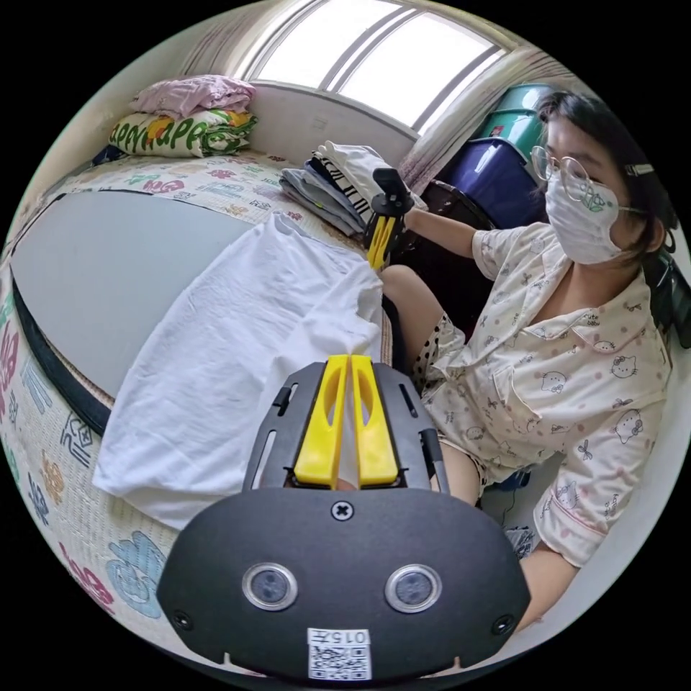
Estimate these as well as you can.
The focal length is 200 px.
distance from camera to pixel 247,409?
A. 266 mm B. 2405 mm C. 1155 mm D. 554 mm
A
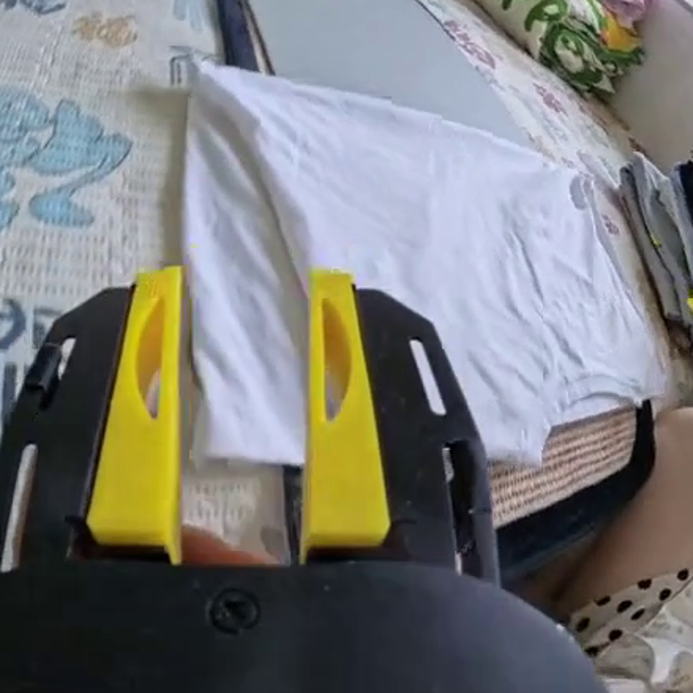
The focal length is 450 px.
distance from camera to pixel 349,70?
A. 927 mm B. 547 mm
B
